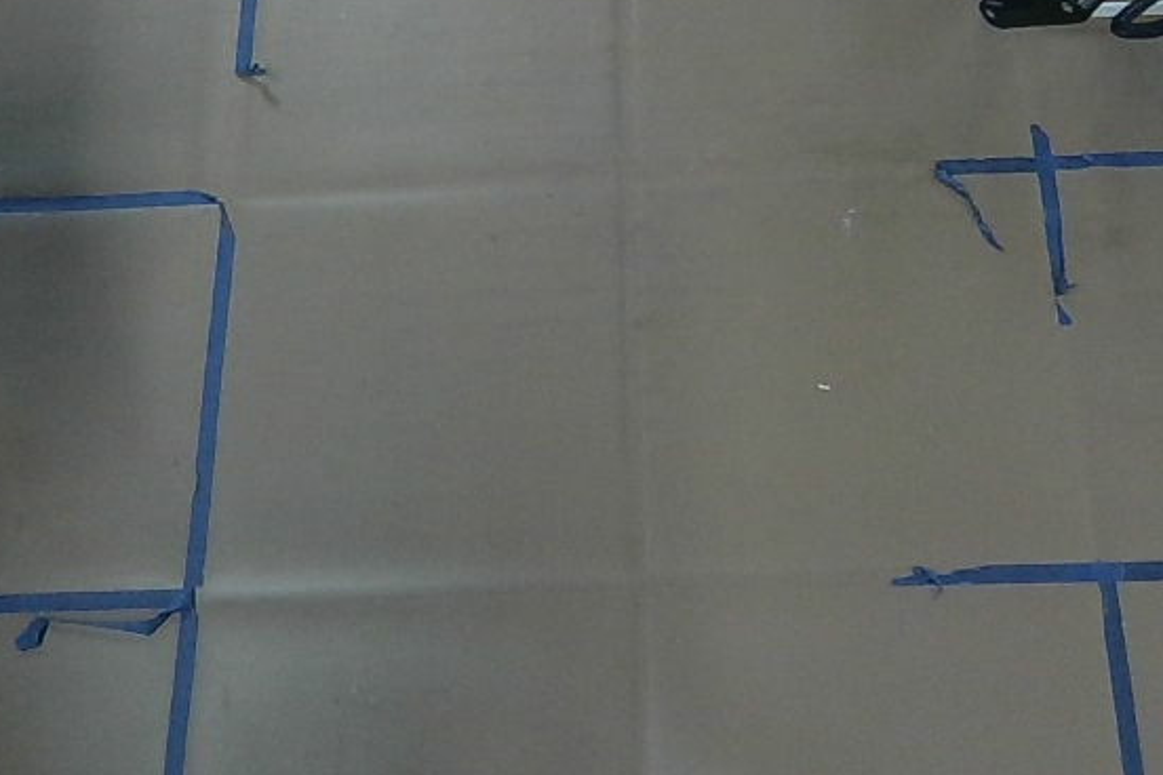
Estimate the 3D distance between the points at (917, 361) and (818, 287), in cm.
7.0
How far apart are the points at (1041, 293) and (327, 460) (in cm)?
41.6
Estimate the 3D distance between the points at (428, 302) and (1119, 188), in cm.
41.2
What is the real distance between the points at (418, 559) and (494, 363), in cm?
11.7
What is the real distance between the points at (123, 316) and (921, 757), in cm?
50.8
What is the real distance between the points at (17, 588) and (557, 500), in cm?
29.7
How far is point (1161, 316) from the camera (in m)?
0.831
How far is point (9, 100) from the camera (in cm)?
93.9
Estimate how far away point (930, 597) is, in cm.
77.4
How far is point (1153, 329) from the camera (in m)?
0.829
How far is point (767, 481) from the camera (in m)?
0.806
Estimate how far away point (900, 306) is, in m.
0.840
